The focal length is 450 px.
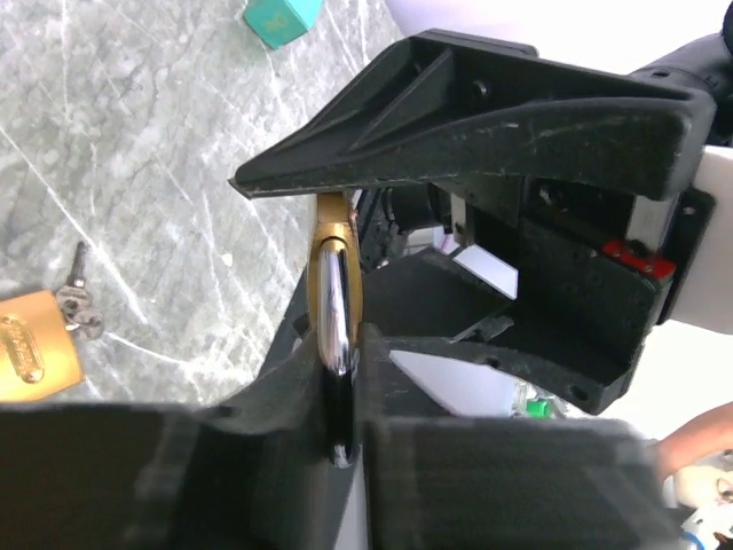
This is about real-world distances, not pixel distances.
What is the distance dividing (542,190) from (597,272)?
32 mm

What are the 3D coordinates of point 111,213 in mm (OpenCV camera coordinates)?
(-164, -42, 288)

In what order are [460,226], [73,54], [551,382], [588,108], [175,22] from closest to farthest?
[588,108] < [551,382] < [460,226] < [73,54] < [175,22]

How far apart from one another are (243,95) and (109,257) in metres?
0.182

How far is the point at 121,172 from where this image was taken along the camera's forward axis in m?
0.295

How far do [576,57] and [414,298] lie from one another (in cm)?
60.3

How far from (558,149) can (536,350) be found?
0.074 meters

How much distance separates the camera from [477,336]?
6.41 inches

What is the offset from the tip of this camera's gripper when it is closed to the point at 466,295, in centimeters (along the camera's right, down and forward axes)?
(4.4, -1.1, 2.1)

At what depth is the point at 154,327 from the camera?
305 millimetres

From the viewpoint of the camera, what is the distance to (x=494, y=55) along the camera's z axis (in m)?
0.131

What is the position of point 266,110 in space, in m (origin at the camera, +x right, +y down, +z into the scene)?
(-0.088, -0.149, 0.399)

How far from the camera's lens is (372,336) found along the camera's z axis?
126 mm

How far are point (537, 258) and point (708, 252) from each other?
0.048m

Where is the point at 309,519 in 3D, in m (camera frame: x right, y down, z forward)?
(-0.012, 0.053, 0.097)

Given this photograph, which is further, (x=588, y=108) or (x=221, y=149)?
(x=221, y=149)

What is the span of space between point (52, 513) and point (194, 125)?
0.355 meters

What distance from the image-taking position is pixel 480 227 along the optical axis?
0.608 ft

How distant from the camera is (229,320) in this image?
35.3 centimetres

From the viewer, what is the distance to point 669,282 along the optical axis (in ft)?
0.424

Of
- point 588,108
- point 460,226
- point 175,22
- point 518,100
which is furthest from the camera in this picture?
point 175,22

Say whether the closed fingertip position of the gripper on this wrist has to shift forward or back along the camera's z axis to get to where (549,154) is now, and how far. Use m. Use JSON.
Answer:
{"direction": "back", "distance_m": 0.037}

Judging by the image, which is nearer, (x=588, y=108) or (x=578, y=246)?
(x=588, y=108)

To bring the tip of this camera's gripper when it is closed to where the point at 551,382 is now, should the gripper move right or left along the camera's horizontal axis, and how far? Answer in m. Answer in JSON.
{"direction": "right", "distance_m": 0.073}

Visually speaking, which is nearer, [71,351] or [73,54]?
[71,351]

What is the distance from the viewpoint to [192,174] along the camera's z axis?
337mm

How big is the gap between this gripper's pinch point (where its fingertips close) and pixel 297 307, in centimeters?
27.1
